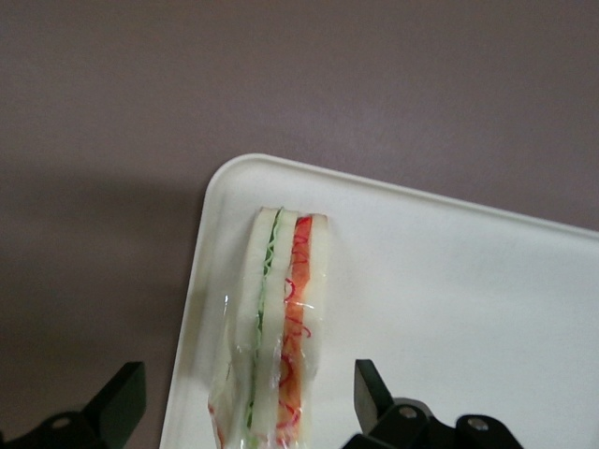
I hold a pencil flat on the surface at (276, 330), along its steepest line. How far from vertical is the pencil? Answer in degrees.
61 deg.
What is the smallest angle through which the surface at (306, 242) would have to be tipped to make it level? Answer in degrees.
49 deg.
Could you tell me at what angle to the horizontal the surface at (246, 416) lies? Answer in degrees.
31 deg.
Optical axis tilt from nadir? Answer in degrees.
9 deg.
